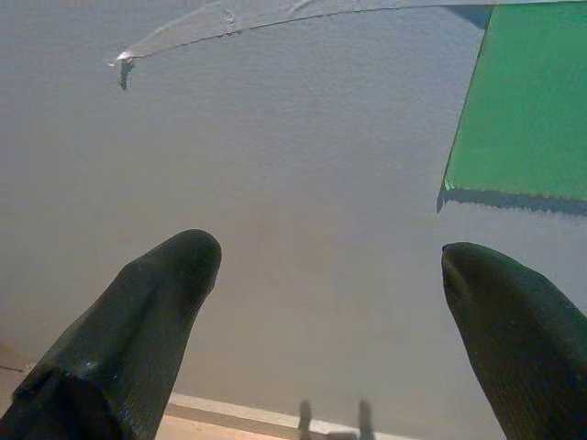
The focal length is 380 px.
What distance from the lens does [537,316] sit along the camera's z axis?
6.7 cm

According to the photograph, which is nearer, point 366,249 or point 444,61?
point 444,61

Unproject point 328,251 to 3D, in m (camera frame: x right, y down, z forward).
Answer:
(0.026, 0.026, 0.307)

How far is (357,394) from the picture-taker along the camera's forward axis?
0.545 m

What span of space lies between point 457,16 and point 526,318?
0.487 feet

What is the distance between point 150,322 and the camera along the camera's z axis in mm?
67

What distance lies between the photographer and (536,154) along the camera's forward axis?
203mm

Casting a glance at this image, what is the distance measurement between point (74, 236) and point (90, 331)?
352 millimetres

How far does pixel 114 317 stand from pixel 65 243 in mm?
373

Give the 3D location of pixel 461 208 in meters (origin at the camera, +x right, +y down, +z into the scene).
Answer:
(0.108, -0.007, 0.244)

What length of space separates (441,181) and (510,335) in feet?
0.569

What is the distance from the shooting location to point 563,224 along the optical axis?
0.779 feet

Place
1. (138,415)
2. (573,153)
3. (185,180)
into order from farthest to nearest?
(185,180) → (573,153) → (138,415)

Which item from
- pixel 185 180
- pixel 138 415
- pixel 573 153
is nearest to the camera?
pixel 138 415

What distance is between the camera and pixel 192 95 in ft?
0.730

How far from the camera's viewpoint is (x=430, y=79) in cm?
18.7

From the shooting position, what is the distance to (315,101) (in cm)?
21.1

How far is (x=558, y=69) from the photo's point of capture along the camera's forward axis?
17.0 centimetres

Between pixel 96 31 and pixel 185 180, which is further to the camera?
pixel 185 180

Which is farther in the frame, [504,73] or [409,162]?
[409,162]

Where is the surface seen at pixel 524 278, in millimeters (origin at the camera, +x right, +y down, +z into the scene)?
(47, 12, 76)

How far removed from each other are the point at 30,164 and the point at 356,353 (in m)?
0.373

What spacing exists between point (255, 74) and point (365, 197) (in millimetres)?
107
